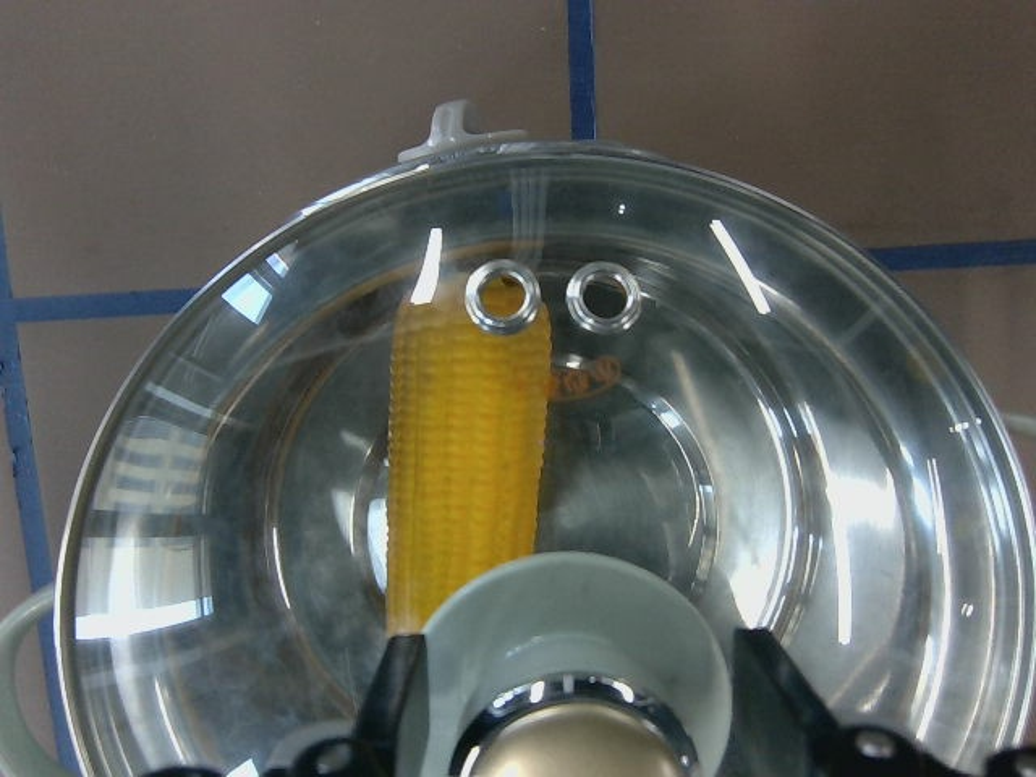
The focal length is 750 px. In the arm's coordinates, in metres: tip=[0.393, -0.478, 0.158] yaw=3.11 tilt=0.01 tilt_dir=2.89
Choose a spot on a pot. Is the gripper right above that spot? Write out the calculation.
Pot: at (771, 437)
Where the gripper would land: (578, 664)
Gap right in the image ≈ 0.072 m
Gap up in the image ≈ 0.032 m
Image right, in the arm's axes = (cos(yaw), sin(yaw)) = (cos(3.11), sin(3.11)) = (-1.000, 0.032)
Image up, in the arm's axes = (-sin(yaw), cos(yaw)) = (-0.032, -1.000)
Move = gap right × image right + gap up × image up = 0.072 × (-1.000, 0.032) + 0.032 × (-0.032, -1.000) = (-0.073, -0.030) m
Target = tip + move = (0.393, -0.478) + (-0.073, -0.030) = (0.320, -0.508) m
Distance to move = √((-0.073)² + (-0.030)²) = 0.079 m
Lined up (within 0.02 m)? 0.079 ≥ 0.02, so no
